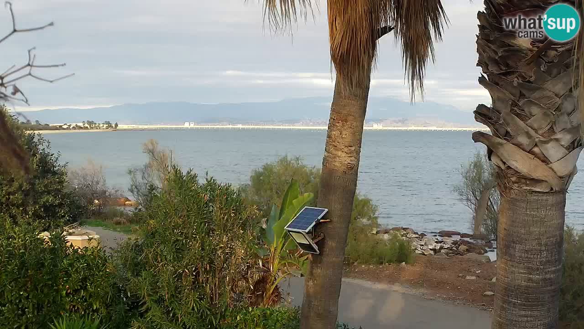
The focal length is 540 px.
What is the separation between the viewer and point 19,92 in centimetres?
100

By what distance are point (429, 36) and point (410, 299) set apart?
18.3 ft

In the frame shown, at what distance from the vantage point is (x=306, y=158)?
62.4m

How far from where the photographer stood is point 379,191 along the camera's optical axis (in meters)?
42.0

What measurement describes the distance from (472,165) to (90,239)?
17.0 m

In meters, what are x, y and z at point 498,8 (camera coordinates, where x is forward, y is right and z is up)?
(3.65, 1.39, 1.05)

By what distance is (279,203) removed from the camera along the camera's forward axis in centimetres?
1401

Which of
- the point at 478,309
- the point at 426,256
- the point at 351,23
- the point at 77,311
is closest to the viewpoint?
the point at 351,23

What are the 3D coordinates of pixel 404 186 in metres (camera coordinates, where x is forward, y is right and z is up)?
(45.19, 9.36, -1.80)

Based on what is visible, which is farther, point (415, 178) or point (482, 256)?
point (415, 178)

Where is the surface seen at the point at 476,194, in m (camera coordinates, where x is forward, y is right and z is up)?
(19.52, 6.63, -1.07)

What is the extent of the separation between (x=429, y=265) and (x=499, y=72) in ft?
29.1

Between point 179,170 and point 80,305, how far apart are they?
1.64 meters

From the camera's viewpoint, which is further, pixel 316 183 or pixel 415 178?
pixel 415 178

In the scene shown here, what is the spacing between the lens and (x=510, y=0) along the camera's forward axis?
11.8 ft

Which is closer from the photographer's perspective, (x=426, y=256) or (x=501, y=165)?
(x=501, y=165)

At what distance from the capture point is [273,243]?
22.4ft

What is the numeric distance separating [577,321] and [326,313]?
13.9 ft

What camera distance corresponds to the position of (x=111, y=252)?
19.3ft

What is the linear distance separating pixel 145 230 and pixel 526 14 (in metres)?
4.03

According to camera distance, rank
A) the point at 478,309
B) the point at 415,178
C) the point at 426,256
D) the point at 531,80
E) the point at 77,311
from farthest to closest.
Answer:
the point at 415,178
the point at 426,256
the point at 478,309
the point at 77,311
the point at 531,80

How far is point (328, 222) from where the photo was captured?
4.75 metres

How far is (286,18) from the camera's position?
4312 millimetres
